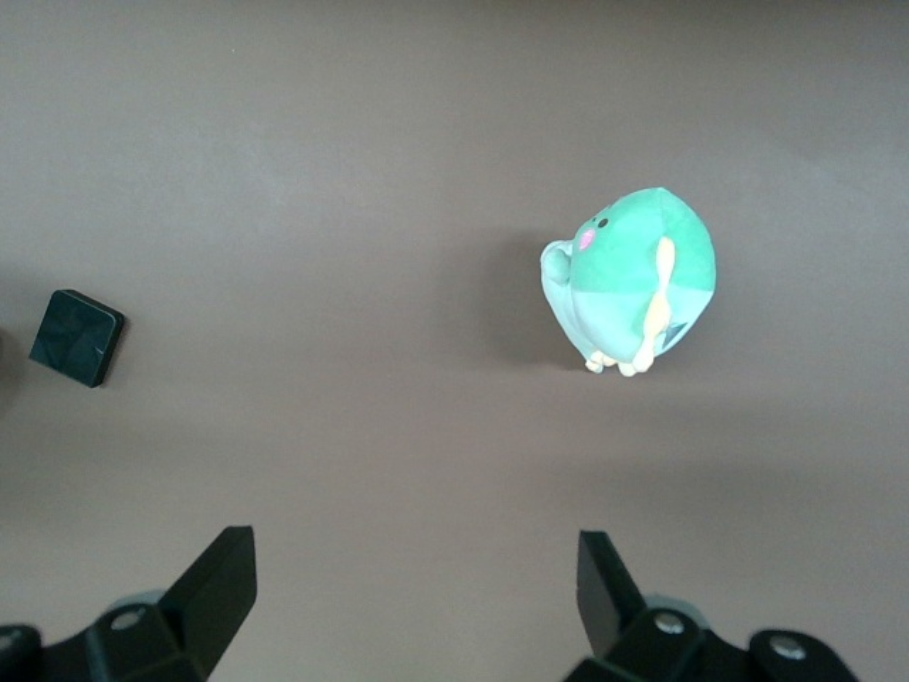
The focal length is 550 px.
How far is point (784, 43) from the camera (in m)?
0.52
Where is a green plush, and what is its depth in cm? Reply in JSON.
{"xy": [629, 284], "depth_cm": 38.3}
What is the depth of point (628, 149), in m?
0.53
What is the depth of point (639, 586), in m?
0.59
